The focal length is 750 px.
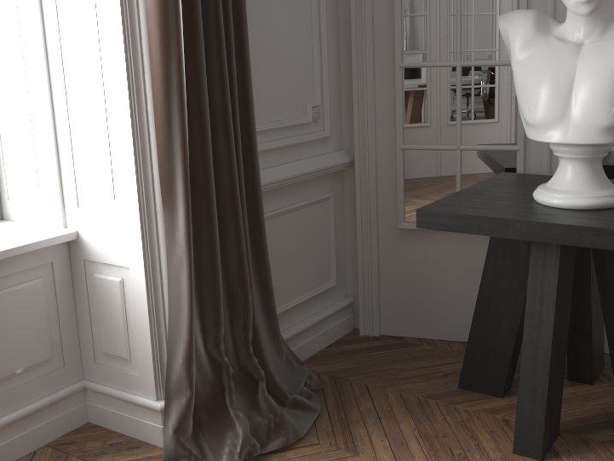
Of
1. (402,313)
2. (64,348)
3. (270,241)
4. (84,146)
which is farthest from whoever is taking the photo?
(402,313)

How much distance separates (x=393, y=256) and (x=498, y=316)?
2.29ft

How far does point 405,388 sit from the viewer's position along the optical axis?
281cm

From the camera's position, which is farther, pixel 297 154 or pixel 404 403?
pixel 297 154

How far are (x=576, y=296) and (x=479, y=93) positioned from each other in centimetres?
88

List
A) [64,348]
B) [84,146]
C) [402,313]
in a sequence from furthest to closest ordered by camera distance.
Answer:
[402,313], [64,348], [84,146]

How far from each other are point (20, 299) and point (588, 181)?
1.81 metres

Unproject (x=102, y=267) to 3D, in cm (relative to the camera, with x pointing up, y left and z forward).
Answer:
(-12, 66, 250)

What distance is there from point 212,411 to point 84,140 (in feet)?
3.09

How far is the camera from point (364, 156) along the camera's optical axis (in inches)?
124

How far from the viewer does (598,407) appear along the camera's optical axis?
258cm

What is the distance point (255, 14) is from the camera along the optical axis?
106 inches

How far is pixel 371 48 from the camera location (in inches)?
119

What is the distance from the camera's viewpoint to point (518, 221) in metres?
2.15

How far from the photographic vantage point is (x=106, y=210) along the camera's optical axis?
2423 mm

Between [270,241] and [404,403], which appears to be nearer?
[404,403]

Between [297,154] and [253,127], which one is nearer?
[253,127]

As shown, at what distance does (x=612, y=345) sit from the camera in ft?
7.91

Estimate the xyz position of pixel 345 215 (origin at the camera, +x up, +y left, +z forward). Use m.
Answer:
(0.07, -0.17, 3.31)

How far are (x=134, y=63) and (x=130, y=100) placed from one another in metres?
0.11

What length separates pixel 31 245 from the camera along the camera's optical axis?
2388mm

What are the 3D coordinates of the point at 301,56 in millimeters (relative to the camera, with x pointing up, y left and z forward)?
(678, 23, 2926)

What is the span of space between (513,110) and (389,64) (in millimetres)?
534
